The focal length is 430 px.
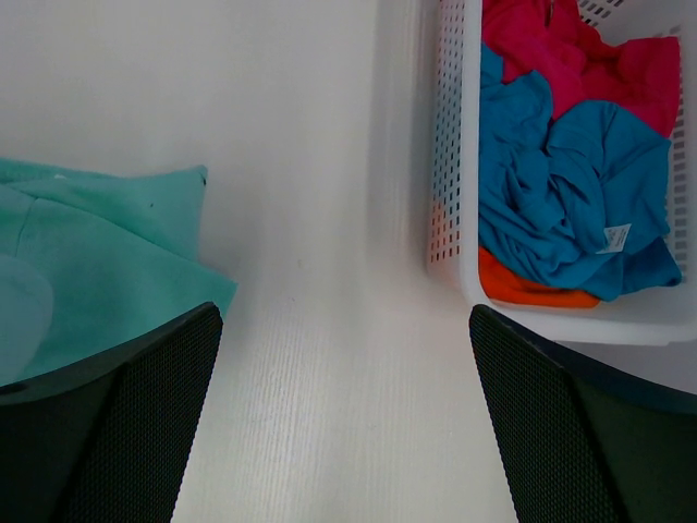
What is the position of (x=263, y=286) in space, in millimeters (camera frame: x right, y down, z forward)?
(-66, 19, 322)

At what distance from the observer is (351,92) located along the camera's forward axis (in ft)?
1.19

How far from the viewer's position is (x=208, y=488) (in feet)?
0.97

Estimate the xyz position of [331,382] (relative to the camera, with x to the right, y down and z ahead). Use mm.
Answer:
(-15, 95, 334)

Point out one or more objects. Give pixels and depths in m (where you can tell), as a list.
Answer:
- basket (452,163)
- pink shirt (557,55): 0.388 m
- blue shirt (557,186): 0.343 m

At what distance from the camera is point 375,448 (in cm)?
34.2

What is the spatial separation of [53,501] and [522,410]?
97 mm

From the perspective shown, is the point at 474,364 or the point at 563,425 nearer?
the point at 563,425

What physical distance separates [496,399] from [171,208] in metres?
0.26

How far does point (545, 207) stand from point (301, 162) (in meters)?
0.19

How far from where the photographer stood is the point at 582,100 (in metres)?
0.37

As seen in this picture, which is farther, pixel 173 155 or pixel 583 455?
pixel 173 155

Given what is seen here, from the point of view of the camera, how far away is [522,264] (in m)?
0.31

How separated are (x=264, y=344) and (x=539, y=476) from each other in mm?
248

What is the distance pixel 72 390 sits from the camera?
7.3cm

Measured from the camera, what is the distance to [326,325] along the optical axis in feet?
1.10

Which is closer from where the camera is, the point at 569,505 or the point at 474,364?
the point at 569,505

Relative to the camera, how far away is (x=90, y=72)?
0.29 meters
